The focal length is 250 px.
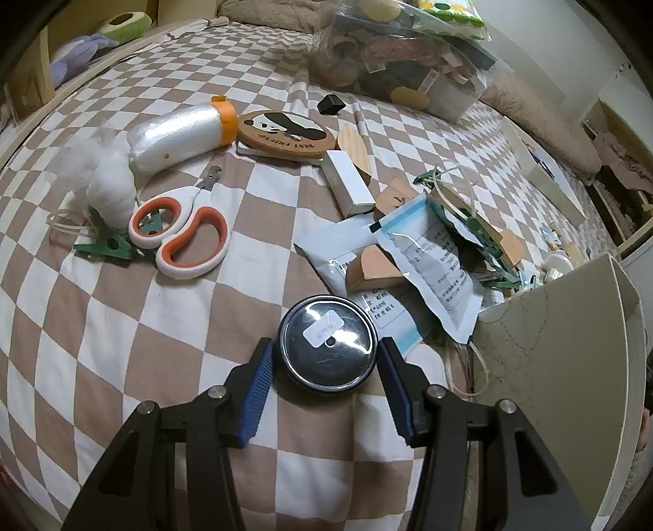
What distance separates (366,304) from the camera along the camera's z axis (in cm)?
14.4

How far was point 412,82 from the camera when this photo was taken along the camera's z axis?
0.330 meters

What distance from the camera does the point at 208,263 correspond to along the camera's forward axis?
0.419 feet

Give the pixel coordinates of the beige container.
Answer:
(563, 367)

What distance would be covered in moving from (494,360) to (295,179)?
200 mm

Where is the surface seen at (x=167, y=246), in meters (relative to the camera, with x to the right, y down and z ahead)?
(-0.084, -0.018, 0.114)

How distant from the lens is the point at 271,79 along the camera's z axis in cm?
28.5

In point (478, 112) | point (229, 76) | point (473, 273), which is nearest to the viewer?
point (473, 273)

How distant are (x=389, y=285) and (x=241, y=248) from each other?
0.093 metres

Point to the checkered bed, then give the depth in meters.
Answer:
(122, 326), 0.098 meters

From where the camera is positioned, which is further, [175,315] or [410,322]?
[410,322]

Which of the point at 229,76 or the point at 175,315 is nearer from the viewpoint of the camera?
the point at 175,315

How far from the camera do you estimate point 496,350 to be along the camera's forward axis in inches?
5.21

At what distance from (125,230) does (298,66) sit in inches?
16.96

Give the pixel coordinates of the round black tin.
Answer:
[326, 350]

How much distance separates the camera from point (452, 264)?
0.499ft

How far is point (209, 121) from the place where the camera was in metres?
0.147

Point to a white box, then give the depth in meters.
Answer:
(348, 187), 0.177 meters

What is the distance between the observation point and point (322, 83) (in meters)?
0.323

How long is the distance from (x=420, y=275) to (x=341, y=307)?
6.1 cm

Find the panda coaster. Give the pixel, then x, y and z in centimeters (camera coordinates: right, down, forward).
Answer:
(285, 132), at (-3.5, -13.5, 19.9)

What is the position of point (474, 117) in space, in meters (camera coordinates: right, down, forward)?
(0.408, -0.438, 0.480)
